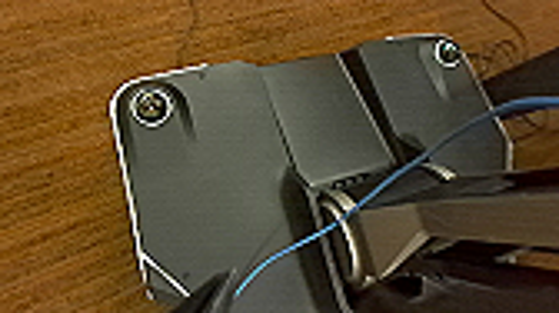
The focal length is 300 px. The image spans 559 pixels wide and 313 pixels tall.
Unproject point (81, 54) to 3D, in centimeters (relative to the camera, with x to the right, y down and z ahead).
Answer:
(-35.5, -18.3, 54.1)

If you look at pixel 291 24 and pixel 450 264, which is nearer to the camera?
pixel 450 264

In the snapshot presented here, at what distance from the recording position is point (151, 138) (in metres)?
0.414

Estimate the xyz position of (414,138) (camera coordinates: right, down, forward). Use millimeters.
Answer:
(234, -32, 522)

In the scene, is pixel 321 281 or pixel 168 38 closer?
pixel 321 281

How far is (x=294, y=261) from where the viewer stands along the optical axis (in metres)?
0.393

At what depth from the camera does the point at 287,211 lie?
419 mm

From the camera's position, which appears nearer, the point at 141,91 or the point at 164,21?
the point at 141,91

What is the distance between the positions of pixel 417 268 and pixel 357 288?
0.085 m

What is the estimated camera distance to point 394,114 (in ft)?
1.729

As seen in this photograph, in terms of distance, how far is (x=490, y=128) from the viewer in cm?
57.8

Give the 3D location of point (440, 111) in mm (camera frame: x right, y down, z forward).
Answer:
(300, -84, 559)

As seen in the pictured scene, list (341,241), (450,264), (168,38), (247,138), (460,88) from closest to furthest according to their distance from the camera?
(450,264), (341,241), (247,138), (460,88), (168,38)

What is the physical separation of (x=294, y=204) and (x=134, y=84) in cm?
28.4

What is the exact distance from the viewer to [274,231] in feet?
1.339

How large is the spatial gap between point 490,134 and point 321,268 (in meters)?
0.437

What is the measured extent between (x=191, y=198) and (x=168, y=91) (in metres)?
0.157

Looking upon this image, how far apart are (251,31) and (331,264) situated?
60.7cm

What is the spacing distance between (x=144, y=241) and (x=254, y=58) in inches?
18.97

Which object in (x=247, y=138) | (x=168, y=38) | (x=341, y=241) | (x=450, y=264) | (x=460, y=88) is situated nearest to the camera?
(x=450, y=264)

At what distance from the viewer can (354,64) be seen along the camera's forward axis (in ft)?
1.822

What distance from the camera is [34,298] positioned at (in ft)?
1.983

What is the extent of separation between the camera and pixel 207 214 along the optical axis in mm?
404
